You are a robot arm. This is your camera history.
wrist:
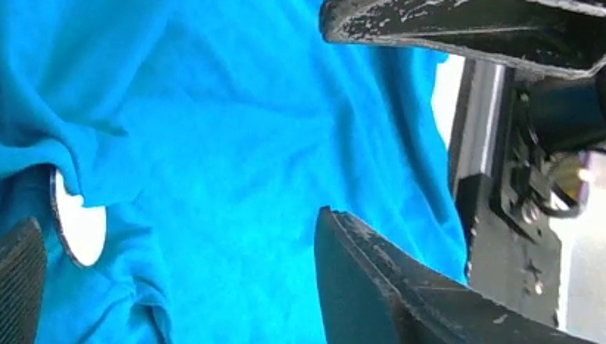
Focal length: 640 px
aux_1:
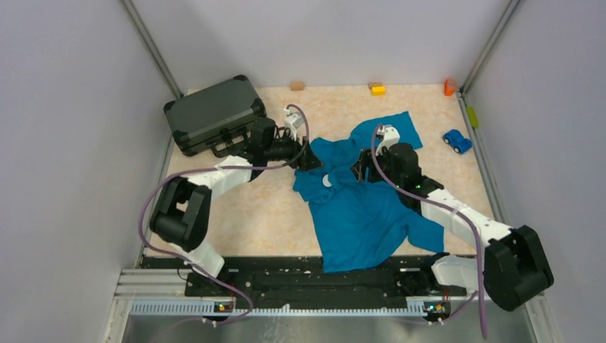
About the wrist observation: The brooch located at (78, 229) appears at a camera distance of 0.199 m.
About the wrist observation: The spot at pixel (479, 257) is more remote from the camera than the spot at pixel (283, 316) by 0.142 m.
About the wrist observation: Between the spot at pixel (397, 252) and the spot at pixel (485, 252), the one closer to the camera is the spot at pixel (397, 252).
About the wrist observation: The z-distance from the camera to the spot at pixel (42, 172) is 0.201 m.
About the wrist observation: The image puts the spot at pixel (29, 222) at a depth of 0.130 m.
